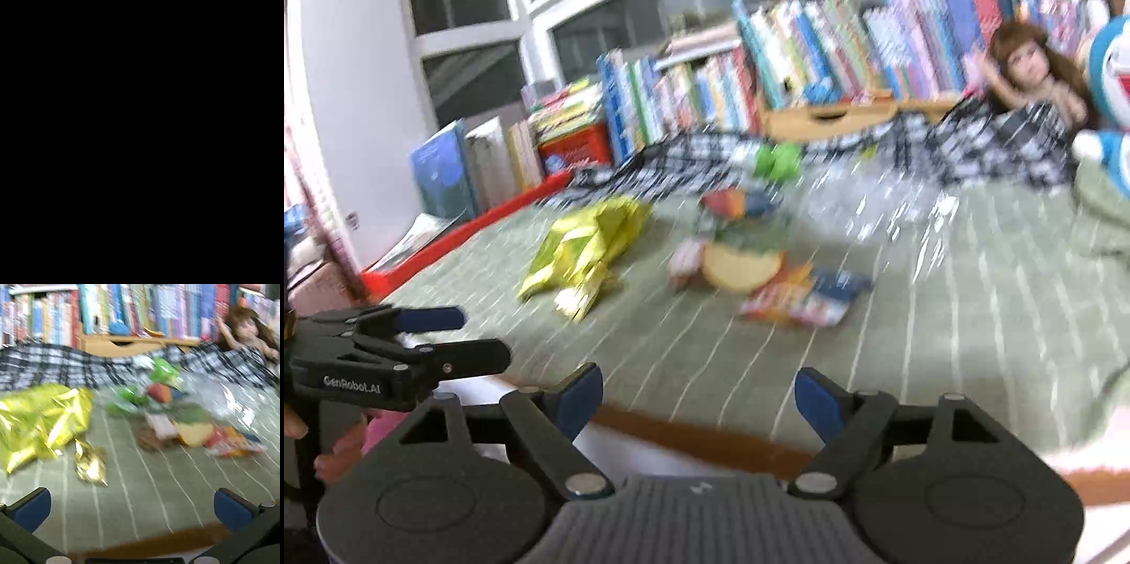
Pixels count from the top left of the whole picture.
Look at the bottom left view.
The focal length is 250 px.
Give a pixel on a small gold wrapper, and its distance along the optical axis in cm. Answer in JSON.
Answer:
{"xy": [90, 466], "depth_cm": 25.3}

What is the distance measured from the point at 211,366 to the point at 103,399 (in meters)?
0.419

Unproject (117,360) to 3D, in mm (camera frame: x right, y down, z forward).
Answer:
(-63, -184, 711)

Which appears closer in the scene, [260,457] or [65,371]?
[260,457]

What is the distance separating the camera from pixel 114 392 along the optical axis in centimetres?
47.6

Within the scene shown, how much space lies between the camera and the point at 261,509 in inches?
3.62

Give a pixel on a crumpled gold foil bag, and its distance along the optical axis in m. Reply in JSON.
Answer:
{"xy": [37, 422], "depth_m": 0.268}

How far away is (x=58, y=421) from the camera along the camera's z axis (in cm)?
28.3

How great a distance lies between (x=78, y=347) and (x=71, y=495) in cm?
56.9

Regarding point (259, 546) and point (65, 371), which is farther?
point (65, 371)

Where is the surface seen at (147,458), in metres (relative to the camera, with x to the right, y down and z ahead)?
(0.009, 0.040, 0.295)

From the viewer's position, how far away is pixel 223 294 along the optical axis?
0.752 meters

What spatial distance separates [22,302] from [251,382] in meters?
0.686

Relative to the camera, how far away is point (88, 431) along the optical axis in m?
0.343

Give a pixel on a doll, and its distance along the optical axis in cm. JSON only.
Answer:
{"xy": [247, 330], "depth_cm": 67.0}

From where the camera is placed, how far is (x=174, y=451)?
313 mm

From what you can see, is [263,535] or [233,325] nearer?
[263,535]

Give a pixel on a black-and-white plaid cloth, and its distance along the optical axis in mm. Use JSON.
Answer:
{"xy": [55, 364], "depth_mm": 673}

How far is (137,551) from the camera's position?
7.28 inches

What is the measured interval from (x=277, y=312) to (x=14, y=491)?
2.966 ft

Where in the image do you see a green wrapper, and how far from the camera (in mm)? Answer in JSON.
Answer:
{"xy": [163, 372], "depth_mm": 423}

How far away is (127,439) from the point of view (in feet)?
1.091
